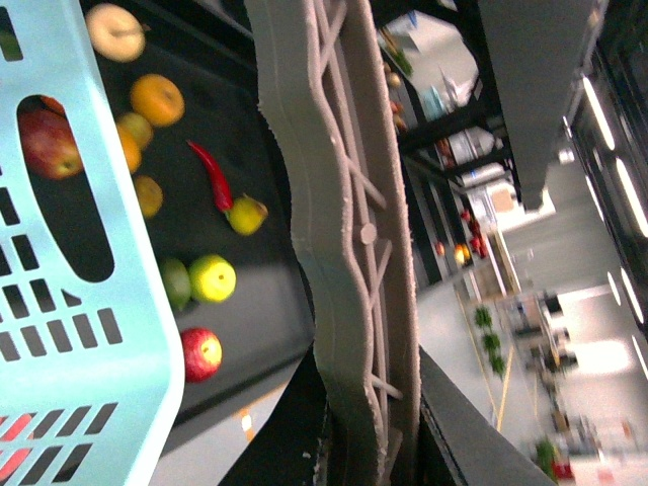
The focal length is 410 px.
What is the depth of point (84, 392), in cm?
22.8
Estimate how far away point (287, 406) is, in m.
0.066
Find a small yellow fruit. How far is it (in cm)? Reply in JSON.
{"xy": [246, 217], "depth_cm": 79.9}
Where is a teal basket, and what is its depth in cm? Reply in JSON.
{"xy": [91, 353], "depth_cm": 23.2}
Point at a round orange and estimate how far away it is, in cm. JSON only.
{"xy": [156, 98], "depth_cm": 65.5}
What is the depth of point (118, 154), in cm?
22.2
